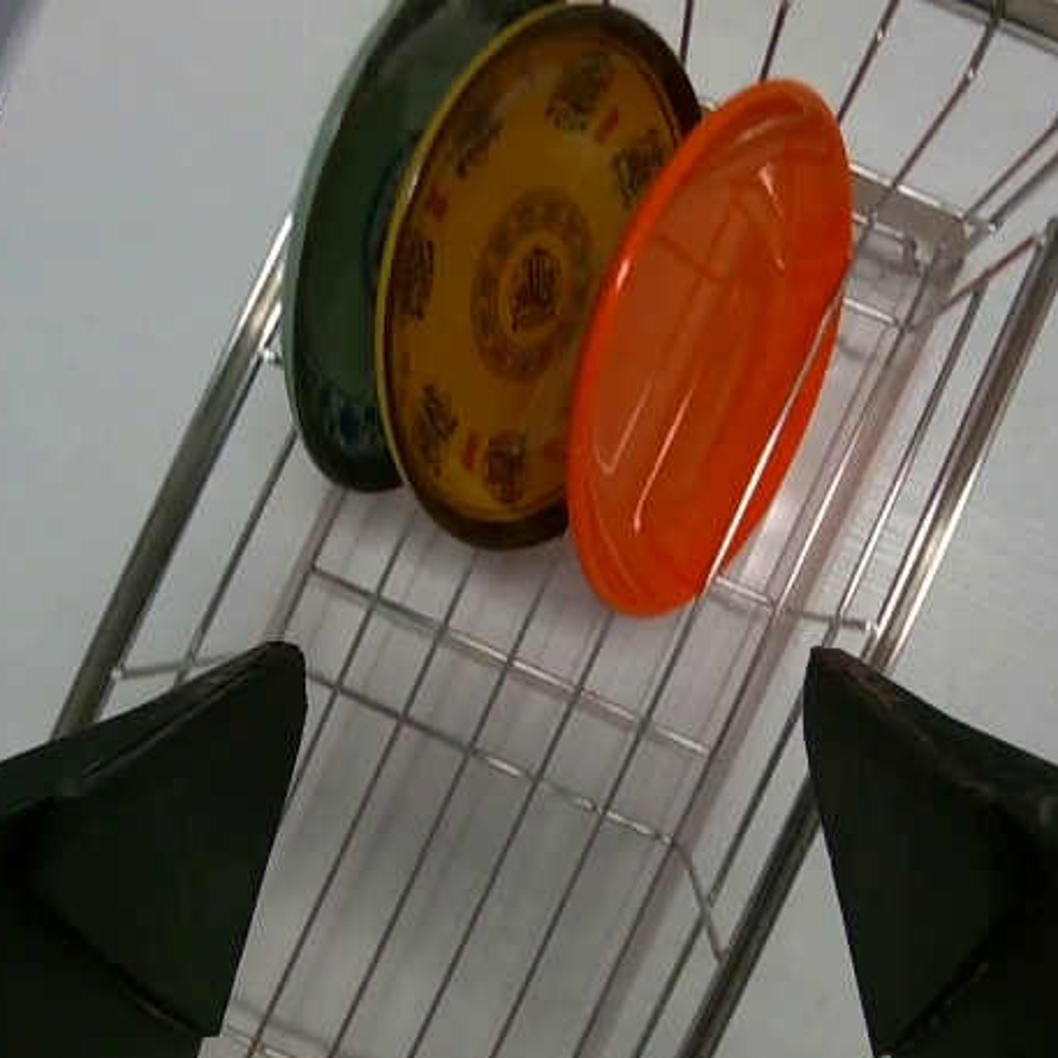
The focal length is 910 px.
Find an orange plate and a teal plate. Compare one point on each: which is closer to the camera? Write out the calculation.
Orange plate: at (721, 225), depth ≈ 27.3 cm
Teal plate: at (422, 47), depth ≈ 20.1 cm
Compare the depths: 20.1 < 27.3
Closer: teal plate
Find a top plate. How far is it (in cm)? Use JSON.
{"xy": [535, 163], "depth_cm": 24.6}
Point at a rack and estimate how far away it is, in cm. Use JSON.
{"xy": [549, 827], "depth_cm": 34.6}
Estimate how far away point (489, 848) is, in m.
0.346
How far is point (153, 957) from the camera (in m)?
0.100
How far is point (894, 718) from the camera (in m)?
0.108
